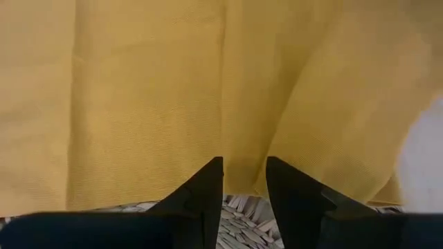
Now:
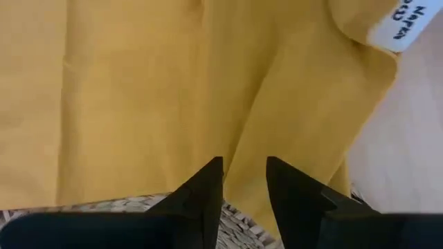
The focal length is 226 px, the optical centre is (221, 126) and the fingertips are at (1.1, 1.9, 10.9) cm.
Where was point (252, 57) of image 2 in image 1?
[282, 51]
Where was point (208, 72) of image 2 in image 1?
[234, 67]
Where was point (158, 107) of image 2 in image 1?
[177, 103]
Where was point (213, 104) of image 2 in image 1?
[240, 101]
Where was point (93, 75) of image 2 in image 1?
[105, 69]
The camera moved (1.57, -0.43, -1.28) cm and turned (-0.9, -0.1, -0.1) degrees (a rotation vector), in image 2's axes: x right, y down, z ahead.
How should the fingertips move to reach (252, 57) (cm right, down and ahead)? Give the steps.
In image 1: (282, 51)
Lens distortion: small
Without the rotation = (282, 51) rotated by (0.9, 0.1, 0.1) degrees = (283, 47)
Disparity in x = 283 - 252 = 31 px
Pixels from centre = 283 - 221 = 62 px
Depth = (focal length * move right - pixels from centre * move ahead) / disparity = (226 * 1.57 - 62 * (-1.28)) / 31 = (354.82 - (-79.36)) / 31 = 434.18 / 31 = 14.0 cm
Right of the camera = (x - centre x) * depth / focal length = (252 - 221) * 14.0 / 226 = 1.9 cm
Down from the camera = (y - centre y) * depth / focal length = (57 - 126) * 14.0 / 226 = -4.3 cm
Offset = (right, down, depth) - fingertips = (1.9, -4.3, 14.0) - (1.1, 1.9, 10.9) = (0.8, -6.2, 3.1) cm
Between the fingers? no
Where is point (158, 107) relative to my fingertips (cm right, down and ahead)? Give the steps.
In image 1: (177, 103)
Lens distortion: small
Without the rotation = (177, 103) rotated by (0.9, 0.1, 0.1) degrees = (177, 99)
Disparity in x = 177 - 158 = 19 px
Pixels from centre = 177 - 221 = -44 px
Depth = (focal length * move right - pixels from centre * move ahead) / disparity = (226 * 1.57 - (-44) * (-1.28)) / 19 = (354.82 - 56.32) / 19 = 298.5 / 19 = 15.7 cm
Right of the camera = (x - centre x) * depth / focal length = (158 - 221) * 15.7 / 226 = -4.4 cm
Down from the camera = (y - centre y) * depth / focal length = (107 - 126) * 15.7 / 226 = -1.3 cm
Offset = (right, down, depth) - fingertips = (-4.4, -1.3, 15.7) - (1.1, 1.9, 10.9) = (-5.5, -3.2, 4.8) cm
Between the fingers? no
